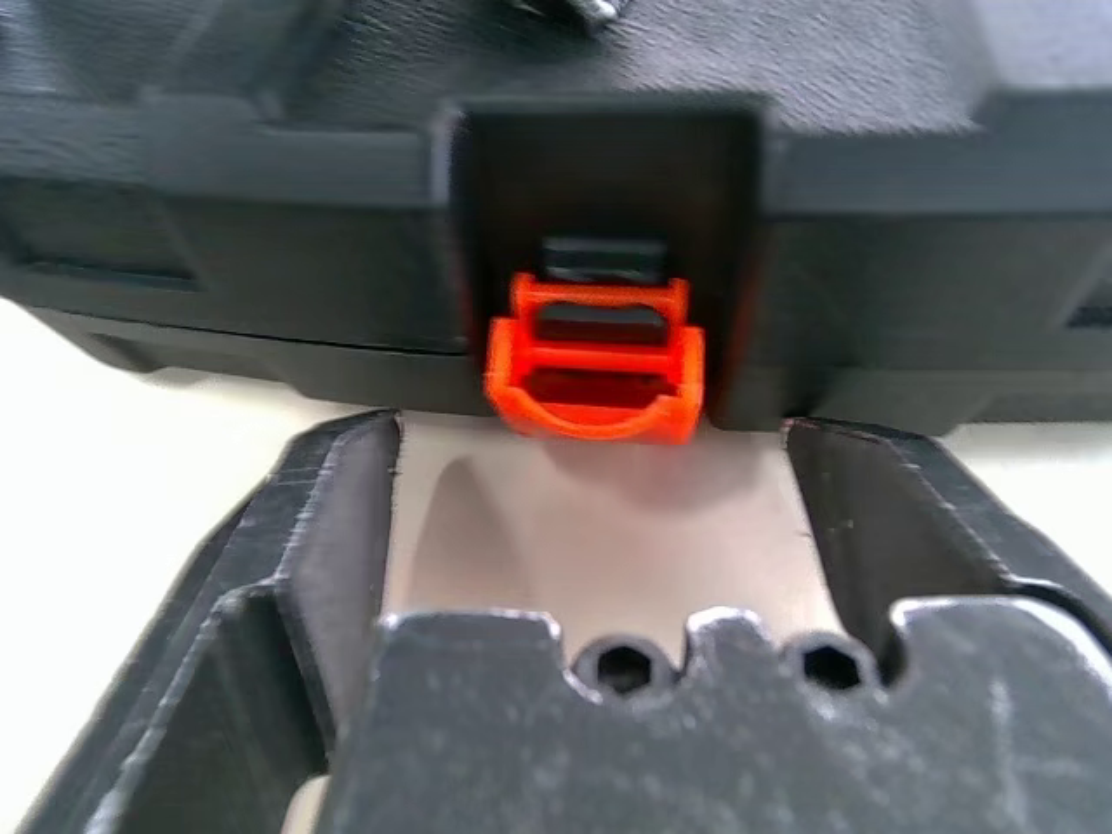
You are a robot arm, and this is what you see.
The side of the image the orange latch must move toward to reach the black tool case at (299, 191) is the left.
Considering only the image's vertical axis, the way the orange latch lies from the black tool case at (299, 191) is down.
